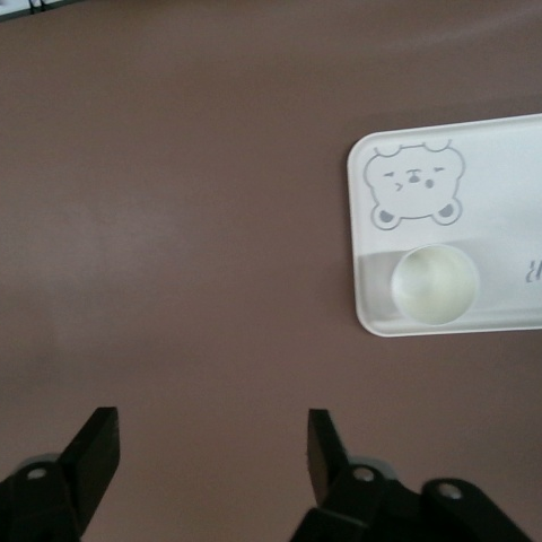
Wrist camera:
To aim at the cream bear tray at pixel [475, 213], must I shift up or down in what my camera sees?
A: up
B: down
A: up

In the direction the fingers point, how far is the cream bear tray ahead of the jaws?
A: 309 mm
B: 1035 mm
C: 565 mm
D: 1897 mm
A: 309 mm

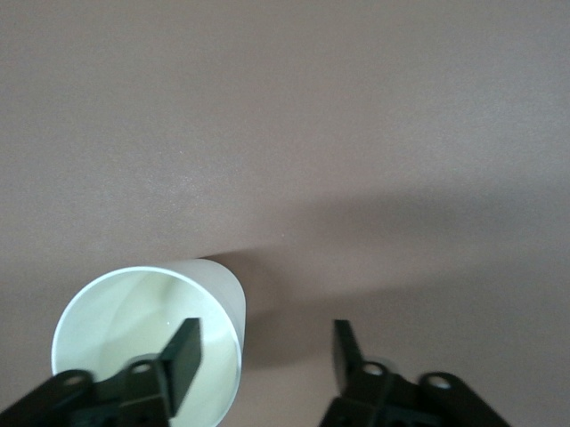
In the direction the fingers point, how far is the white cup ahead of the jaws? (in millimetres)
24 mm

